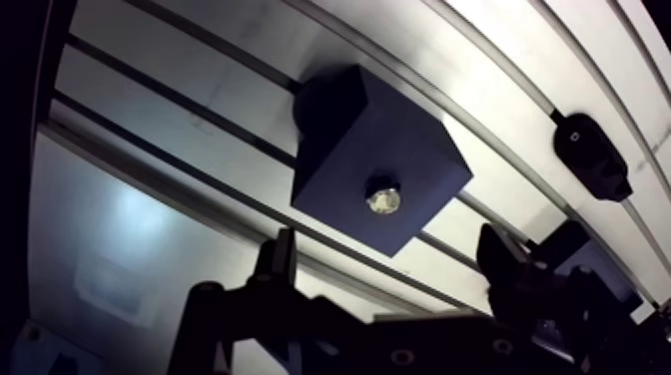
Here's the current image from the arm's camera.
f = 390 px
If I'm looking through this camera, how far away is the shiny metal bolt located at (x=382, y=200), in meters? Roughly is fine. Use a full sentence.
Along the camera's viewing axis, the shiny metal bolt located at (x=382, y=200) is 0.20 m out.

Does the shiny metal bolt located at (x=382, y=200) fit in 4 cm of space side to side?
yes

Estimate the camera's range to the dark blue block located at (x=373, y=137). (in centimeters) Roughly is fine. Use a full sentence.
The dark blue block located at (x=373, y=137) has a depth from the camera of 19 cm.

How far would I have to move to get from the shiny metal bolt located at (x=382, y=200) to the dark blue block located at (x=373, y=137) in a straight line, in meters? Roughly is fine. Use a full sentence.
The vector from the shiny metal bolt located at (x=382, y=200) to the dark blue block located at (x=373, y=137) has a length of 0.04 m.

